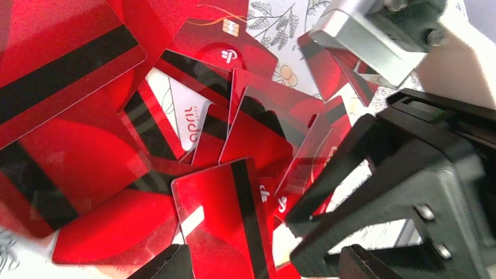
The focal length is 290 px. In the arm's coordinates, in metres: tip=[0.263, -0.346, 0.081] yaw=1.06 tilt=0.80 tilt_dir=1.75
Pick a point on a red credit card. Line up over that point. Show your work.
Red credit card: pixel (60, 47)
Going straight down, the gripper lands at: (185, 227)
Error right in the image ≈ -0.056 m
Error up in the image ≈ 0.083 m
Image right, in the arm's axes = (cos(yaw), sin(yaw)) = (cos(1.06), sin(1.06)) = (0.489, 0.872)
Image up, in the arm's axes = (-sin(yaw), cos(yaw)) = (-0.872, 0.489)
Move = error right × image right + error up × image up = -0.056 × (0.489, 0.872) + 0.083 × (-0.872, 0.489) = (-0.100, -0.008) m
New position = tip + move = (0.263, -0.346) + (-0.100, -0.008) = (0.163, -0.354) m
Distance to move = √((-0.100)² + (-0.008)²) = 0.100 m
Lined up before the move (within 0.02 m)? 0.100 ≥ 0.02, so no
